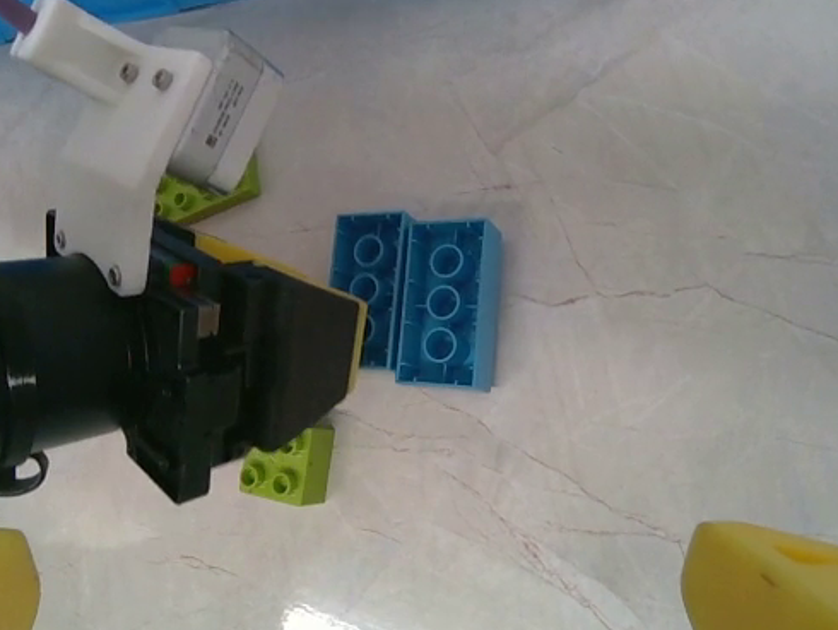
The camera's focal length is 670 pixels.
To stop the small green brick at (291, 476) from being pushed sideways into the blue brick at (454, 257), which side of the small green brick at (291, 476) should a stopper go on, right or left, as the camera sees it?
right

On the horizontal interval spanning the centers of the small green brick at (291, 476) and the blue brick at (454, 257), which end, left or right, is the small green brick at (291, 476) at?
left

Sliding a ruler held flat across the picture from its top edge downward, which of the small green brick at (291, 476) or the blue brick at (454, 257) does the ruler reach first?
the blue brick

